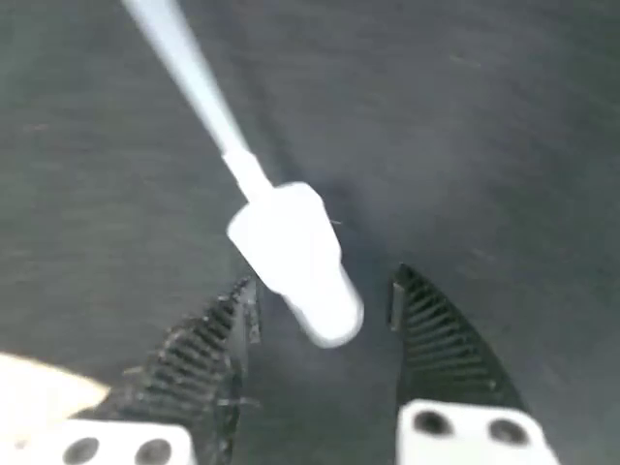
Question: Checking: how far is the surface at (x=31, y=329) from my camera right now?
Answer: About 13.0 cm from the camera.

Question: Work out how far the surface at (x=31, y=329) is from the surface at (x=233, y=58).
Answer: That's roughly 9.8 cm.

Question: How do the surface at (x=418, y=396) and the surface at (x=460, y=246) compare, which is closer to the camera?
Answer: That's the surface at (x=418, y=396).

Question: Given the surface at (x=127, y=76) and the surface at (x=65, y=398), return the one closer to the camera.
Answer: The surface at (x=127, y=76), I think.

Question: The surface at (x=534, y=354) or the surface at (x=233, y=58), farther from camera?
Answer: The surface at (x=534, y=354) is deeper.

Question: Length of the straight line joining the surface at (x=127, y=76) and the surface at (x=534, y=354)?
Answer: They're about 15.0 cm apart.

